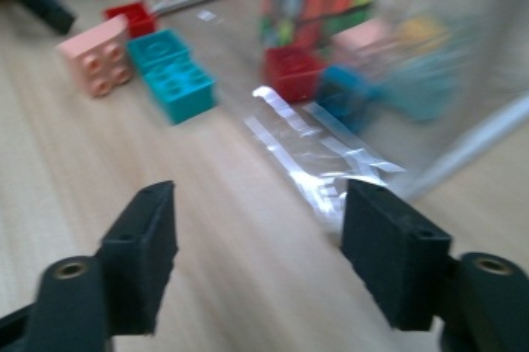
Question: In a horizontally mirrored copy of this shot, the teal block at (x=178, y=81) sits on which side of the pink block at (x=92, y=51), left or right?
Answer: Left

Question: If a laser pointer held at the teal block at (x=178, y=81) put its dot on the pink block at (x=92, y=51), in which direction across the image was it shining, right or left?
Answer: Left

